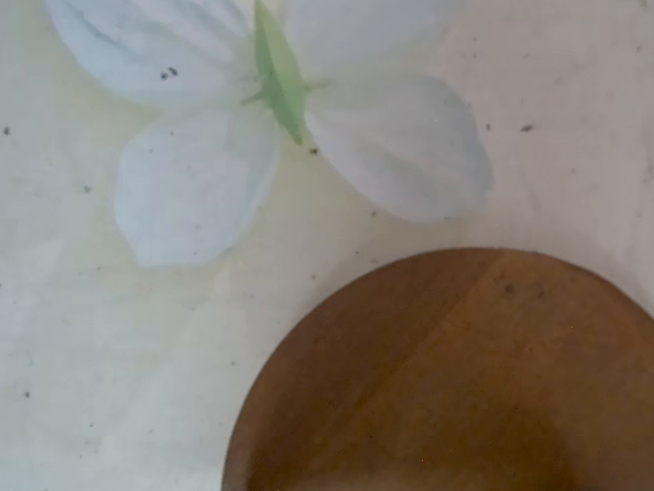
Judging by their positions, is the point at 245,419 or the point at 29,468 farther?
the point at 29,468

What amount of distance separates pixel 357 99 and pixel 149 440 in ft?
0.292

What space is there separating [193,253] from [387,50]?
63 mm

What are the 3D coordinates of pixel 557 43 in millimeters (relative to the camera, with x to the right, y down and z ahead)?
(53, -43, 98)

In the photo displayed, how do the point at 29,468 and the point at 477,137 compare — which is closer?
the point at 477,137

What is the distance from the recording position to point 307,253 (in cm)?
11.0

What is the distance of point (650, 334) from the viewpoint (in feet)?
0.276

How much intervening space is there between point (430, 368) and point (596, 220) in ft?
0.163

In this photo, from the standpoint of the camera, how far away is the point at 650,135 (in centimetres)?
9.4

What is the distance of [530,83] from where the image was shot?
0.099 m

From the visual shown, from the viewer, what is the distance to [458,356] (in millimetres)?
93

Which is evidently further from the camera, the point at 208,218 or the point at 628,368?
the point at 208,218

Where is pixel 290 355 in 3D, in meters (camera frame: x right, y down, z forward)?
(-0.007, 0.022, 0.099)

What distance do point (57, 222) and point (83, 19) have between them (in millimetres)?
45

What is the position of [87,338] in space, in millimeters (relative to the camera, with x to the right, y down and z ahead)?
(-55, 21, 120)

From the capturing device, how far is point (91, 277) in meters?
0.120

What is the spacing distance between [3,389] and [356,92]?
106 mm

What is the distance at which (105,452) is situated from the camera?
119mm

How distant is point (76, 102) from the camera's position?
4.75 inches

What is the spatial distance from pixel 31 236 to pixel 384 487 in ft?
0.323

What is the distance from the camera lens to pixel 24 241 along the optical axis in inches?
4.87
